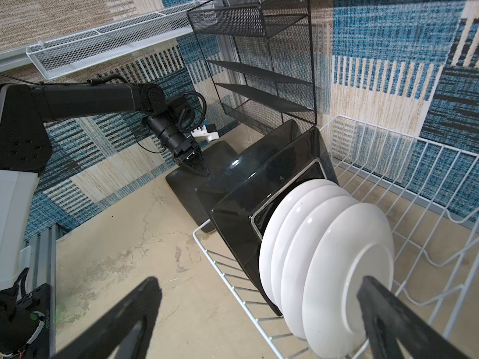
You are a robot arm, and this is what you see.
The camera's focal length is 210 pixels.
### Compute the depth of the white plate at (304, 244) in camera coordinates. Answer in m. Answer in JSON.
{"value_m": 0.247}

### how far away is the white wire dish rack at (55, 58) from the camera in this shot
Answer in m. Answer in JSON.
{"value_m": 0.473}

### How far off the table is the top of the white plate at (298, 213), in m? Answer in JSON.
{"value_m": 0.183}

